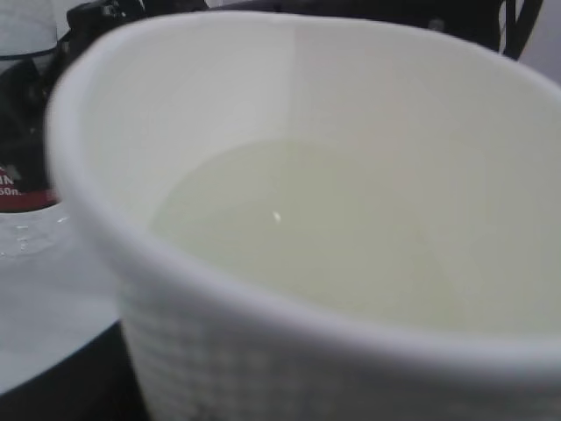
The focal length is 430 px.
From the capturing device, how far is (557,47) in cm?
99.4

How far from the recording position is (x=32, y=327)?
0.234m

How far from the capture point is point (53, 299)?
0.832ft

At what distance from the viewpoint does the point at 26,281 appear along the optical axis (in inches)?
10.21
